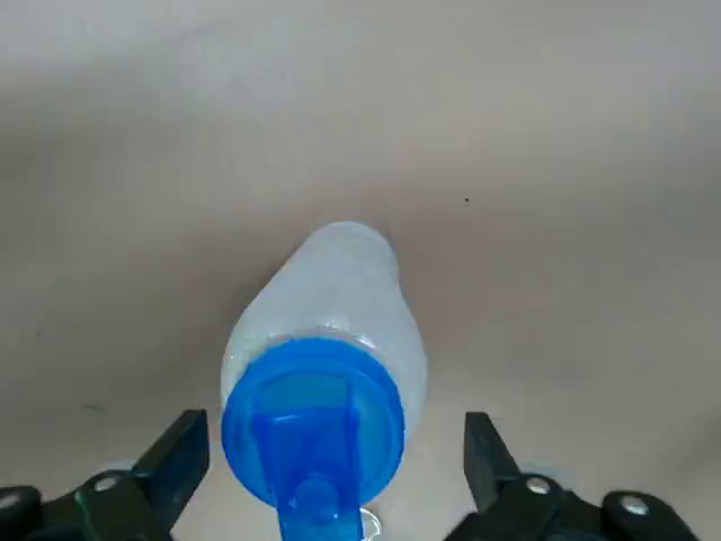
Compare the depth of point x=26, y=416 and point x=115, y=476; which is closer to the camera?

Point x=115, y=476

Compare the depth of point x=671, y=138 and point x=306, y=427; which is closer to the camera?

Point x=306, y=427

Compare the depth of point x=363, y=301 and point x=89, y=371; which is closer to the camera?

Point x=363, y=301

